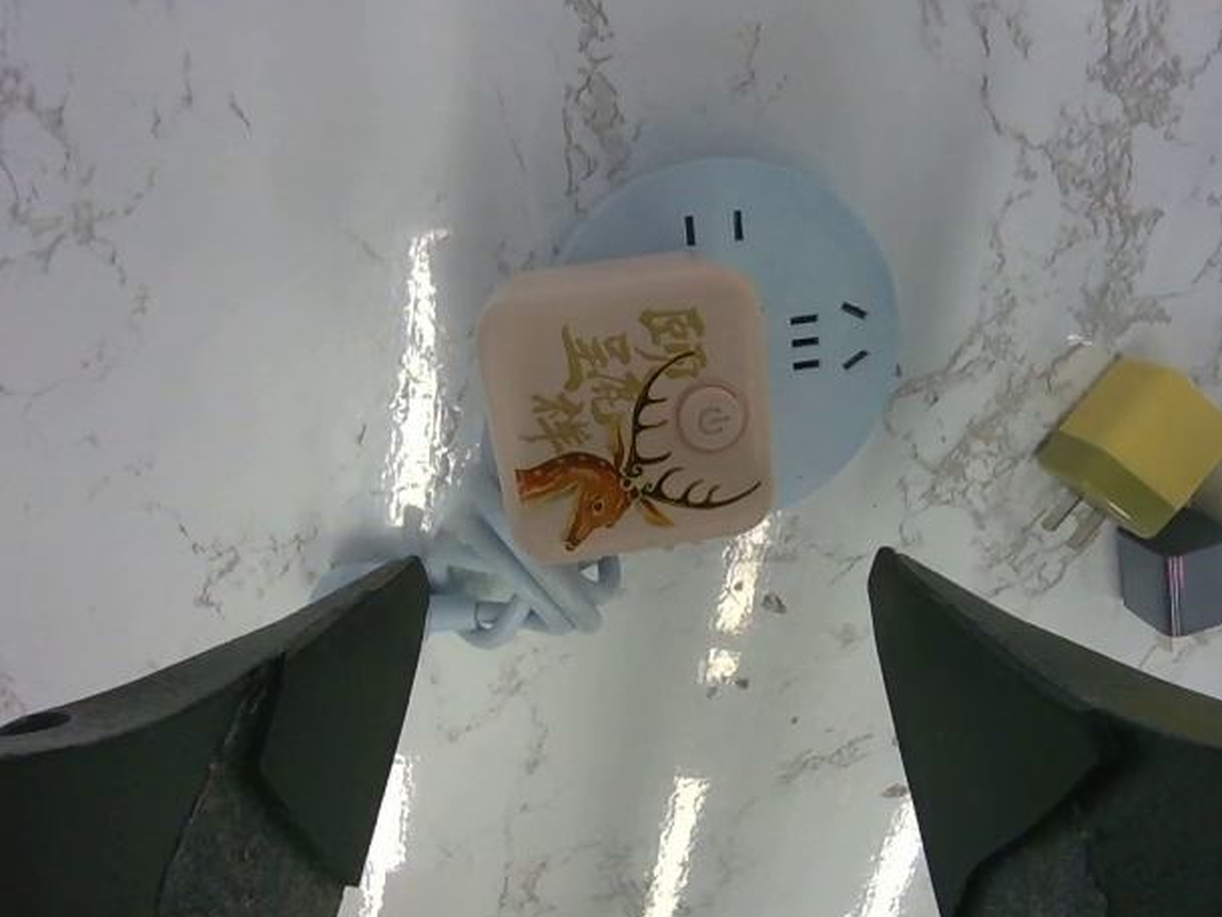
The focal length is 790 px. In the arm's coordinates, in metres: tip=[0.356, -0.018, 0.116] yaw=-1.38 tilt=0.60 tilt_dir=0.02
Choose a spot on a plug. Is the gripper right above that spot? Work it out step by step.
Plug: at (623, 416)
Spot straight below the gripper: (636, 543)
Error right in the picture ≈ -0.003 m
Error up in the picture ≈ 0.028 m
Picture right, in the arm's axes = (cos(yaw), sin(yaw)) = (cos(-1.38), sin(-1.38)) = (0.190, -0.982)
Picture up, in the arm's axes = (-sin(yaw), cos(yaw)) = (0.982, 0.190)
Move = error right · picture right + error up · picture up = -0.003 · (0.190, -0.982) + 0.028 · (0.982, 0.190) = (0.027, 0.008) m
Goal = tip + move = (0.356, -0.018) + (0.027, 0.008) = (0.383, -0.010) m
Distance to move = √(0.027² + 0.008²) = 0.028 m
Lined up (within 0.02 m)? 0.028 ≥ 0.02, so no
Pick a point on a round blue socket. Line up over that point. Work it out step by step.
Round blue socket: at (813, 245)
Spot straight below the gripper: (636, 543)
Error right in the picture ≈ 0.053 m
Error up in the picture ≈ 0.060 m
Picture right, in the arm's axes = (cos(yaw), sin(yaw)) = (cos(-1.38), sin(-1.38)) = (0.190, -0.982)
Picture up, in the arm's axes = (-sin(yaw), cos(yaw)) = (0.982, 0.190)
Move = error right · picture right + error up · picture up = 0.053 · (0.190, -0.982) + 0.060 · (0.982, 0.190) = (0.069, -0.041) m
Goal = tip + move = (0.356, -0.018) + (0.069, -0.041) = (0.425, -0.059) m
Distance to move = √(0.069² + (-0.041)²) = 0.080 m
Already lined up (within 0.02 m)? 0.080 ≥ 0.02, so no
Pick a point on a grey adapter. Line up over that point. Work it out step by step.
Grey adapter: at (1180, 576)
Spot straight below the gripper: (636, 543)
Error right in the picture ≈ 0.189 m
Error up in the picture ≈ -0.047 m
Picture right, in the arm's axes = (cos(yaw), sin(yaw)) = (cos(-1.38), sin(-1.38)) = (0.190, -0.982)
Picture up, in the arm's axes = (-sin(yaw), cos(yaw)) = (0.982, 0.190)
Move = error right · picture right + error up · picture up = 0.189 · (0.190, -0.982) + (-0.047) · (0.982, 0.190) = (-0.010, -0.195) m
Goal = tip + move = (0.356, -0.018) + (-0.010, -0.195) = (0.346, -0.213) m
Distance to move = √((-0.010)² + (-0.195)²) = 0.195 m
Already lined up (within 0.02 m)? 0.195 ≥ 0.02, so no
